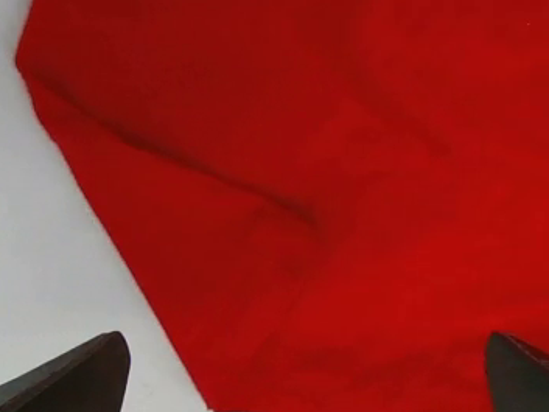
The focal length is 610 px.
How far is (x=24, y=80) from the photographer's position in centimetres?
22.7

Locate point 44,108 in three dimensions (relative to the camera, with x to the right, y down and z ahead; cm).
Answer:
(-8.3, -3.5, 23.1)

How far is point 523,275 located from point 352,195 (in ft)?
0.256

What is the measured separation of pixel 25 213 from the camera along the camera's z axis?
9.84 inches

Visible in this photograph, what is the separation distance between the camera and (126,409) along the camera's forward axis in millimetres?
287

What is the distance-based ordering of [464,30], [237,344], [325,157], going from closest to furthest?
[464,30] < [325,157] < [237,344]

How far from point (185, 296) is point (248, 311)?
0.027m

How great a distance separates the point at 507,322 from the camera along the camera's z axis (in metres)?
0.246

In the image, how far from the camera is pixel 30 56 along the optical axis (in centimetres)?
22.3

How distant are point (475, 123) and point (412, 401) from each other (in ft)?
0.404

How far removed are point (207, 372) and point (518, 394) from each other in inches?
6.75

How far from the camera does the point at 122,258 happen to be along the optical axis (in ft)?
0.829

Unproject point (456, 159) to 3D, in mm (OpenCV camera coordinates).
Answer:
(67, -17, 225)

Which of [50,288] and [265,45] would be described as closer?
[265,45]

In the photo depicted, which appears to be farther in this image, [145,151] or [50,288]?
[50,288]

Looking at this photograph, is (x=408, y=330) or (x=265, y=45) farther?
(x=408, y=330)

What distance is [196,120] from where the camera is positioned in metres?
0.228

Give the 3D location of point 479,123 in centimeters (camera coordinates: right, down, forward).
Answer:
(7.3, -2.9, 21.8)

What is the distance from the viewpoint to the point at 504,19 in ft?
0.659

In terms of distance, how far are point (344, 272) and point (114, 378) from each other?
12.6 cm

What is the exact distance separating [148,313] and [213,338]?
3.1 centimetres

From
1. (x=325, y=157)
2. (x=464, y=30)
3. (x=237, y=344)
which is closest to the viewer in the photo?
(x=464, y=30)

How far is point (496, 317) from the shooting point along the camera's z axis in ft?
0.806
